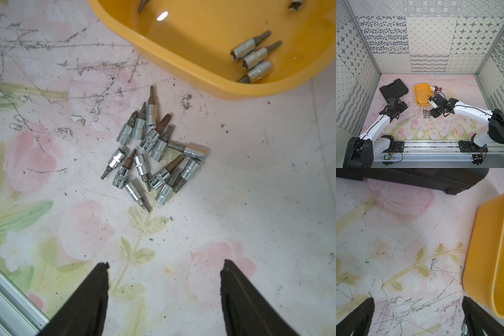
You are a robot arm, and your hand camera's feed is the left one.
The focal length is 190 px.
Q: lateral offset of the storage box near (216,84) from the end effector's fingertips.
29 mm right.

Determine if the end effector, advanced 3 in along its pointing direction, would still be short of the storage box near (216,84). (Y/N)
N

